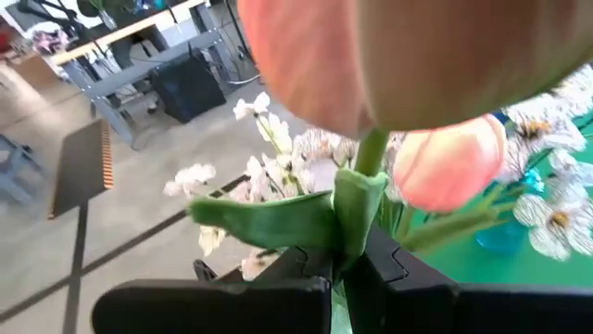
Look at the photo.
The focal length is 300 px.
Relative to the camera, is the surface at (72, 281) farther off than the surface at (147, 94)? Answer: No.
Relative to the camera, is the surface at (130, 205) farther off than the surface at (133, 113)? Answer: No.
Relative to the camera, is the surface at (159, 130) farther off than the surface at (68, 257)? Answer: Yes.
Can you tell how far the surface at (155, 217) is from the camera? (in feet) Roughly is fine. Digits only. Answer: 6
